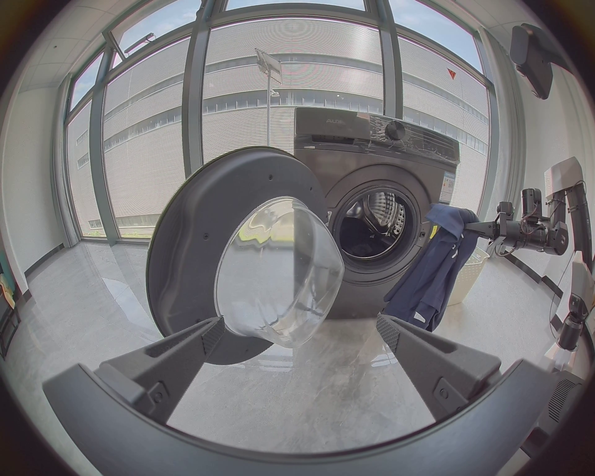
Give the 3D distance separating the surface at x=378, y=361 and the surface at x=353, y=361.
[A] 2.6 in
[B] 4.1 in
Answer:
B
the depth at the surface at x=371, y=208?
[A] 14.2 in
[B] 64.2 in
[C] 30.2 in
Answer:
C
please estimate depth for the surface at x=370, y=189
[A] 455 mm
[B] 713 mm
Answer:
A
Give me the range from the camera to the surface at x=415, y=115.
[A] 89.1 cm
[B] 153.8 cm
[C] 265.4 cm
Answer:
A
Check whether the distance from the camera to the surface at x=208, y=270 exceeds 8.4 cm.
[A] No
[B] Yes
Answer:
B
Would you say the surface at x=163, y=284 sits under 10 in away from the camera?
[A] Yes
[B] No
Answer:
A
